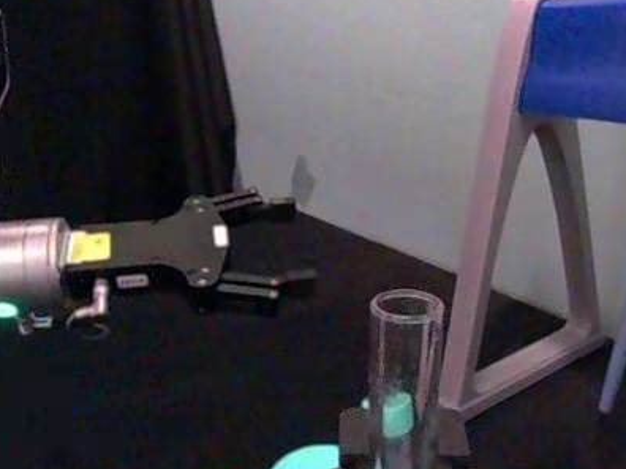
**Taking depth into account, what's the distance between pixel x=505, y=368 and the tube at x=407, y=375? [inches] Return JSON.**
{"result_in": 13.4}

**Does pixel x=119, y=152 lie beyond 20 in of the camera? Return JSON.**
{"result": true}

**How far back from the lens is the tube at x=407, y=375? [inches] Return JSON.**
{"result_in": 5.4}

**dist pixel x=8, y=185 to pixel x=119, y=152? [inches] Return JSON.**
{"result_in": 6.4}

